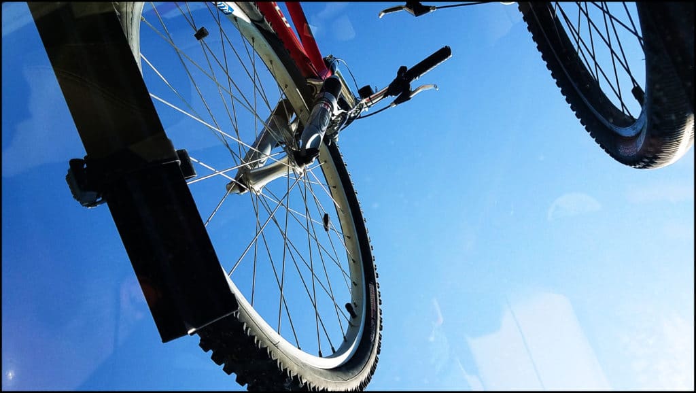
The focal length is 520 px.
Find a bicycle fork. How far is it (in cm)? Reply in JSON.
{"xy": [285, 136], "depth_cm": 124.3}
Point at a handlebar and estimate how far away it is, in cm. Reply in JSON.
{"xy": [406, 81], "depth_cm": 125.4}
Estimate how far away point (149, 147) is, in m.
0.721
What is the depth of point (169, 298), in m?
0.690
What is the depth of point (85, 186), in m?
0.705
